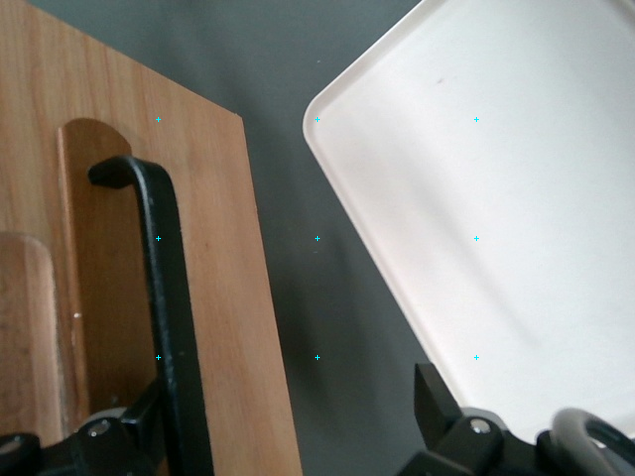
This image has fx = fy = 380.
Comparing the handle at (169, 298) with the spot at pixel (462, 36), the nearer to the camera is the handle at (169, 298).
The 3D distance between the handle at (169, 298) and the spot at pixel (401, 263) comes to 263 mm.
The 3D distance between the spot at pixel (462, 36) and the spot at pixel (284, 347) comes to 348 mm.
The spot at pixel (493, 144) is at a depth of 322 mm.
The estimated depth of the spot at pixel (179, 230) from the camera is 133 mm.
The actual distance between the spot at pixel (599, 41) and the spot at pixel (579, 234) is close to 148 mm.
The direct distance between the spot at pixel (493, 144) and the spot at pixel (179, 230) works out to 282 mm.
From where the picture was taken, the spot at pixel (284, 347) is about 411 mm away.
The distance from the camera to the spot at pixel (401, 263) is 355 mm.
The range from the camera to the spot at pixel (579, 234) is 291 mm.
